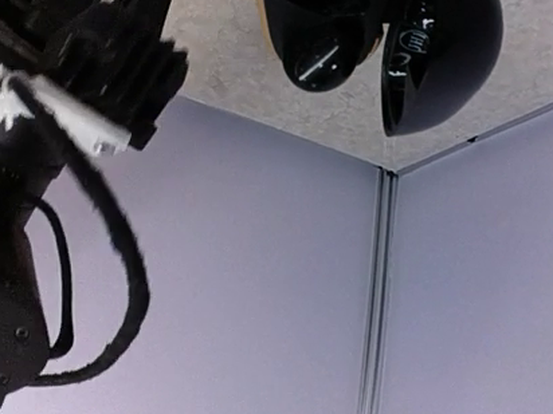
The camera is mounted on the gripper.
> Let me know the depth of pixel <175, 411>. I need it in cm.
The depth is 74.1 cm.
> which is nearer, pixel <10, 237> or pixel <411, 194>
Pixel <10, 237> sits closer.
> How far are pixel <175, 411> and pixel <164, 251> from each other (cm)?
Somewhere around 27.5 cm.
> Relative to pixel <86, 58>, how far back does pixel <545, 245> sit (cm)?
Looks like 46.0 cm.
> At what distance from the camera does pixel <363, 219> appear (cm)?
Roughly 98.2 cm.
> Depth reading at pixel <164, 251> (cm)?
It's roughly 79.8 cm from the lens.
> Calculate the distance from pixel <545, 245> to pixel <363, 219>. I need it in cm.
It comes to 42.5 cm.
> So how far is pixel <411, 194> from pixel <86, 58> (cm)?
Straight line: 86.2 cm.
